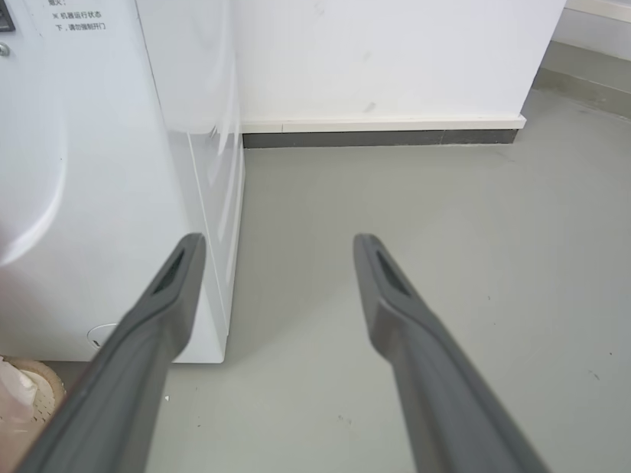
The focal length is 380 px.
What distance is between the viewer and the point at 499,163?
944mm

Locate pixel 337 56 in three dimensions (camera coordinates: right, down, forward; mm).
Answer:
(46, -386, 806)

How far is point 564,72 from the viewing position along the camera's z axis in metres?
1.181

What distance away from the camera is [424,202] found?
0.832 m

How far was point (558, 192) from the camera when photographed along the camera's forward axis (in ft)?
2.880

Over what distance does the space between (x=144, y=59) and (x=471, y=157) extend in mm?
883

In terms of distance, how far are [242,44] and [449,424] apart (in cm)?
84.7

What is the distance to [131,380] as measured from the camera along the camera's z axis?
0.067 metres

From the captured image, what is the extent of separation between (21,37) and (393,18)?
713 millimetres

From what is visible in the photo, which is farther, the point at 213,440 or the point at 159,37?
the point at 213,440

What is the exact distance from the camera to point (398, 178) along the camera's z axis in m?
0.890

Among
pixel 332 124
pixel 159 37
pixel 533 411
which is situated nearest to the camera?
pixel 159 37

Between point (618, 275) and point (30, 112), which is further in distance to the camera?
point (618, 275)

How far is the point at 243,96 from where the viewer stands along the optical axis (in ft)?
2.804

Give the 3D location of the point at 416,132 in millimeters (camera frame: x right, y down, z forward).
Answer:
(244, -256, 949)

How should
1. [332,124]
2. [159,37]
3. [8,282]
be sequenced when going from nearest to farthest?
[159,37] → [8,282] → [332,124]

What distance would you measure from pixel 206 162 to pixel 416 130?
66.4 centimetres

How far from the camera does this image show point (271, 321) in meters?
0.614

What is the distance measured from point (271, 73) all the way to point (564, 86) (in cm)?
92.6

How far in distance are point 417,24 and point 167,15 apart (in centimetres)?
65.6

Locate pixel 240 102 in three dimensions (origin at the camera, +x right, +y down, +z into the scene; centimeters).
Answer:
(-17.6, -31.7, 86.3)

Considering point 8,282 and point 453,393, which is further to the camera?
point 8,282

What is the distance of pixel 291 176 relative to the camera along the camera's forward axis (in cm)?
87.9
